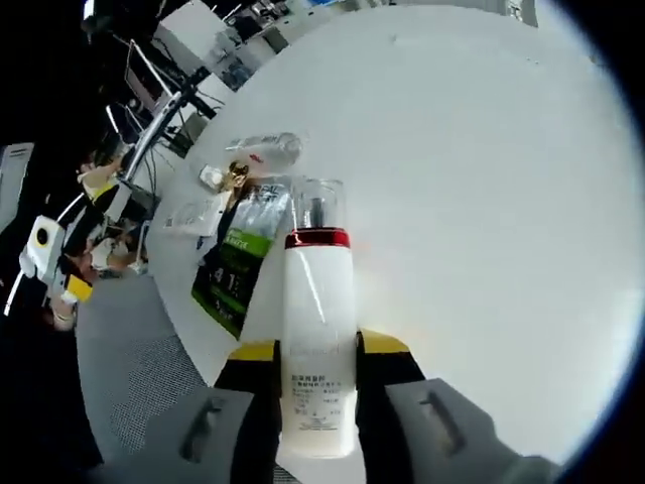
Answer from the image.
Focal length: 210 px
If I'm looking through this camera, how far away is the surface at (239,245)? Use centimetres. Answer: 19.6cm
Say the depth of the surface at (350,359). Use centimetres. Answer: 9.0cm
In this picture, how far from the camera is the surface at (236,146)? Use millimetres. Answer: 233mm
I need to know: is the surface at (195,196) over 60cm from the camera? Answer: No
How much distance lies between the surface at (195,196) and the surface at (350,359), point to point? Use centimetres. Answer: 34.0cm
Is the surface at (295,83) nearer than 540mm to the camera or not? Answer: Yes
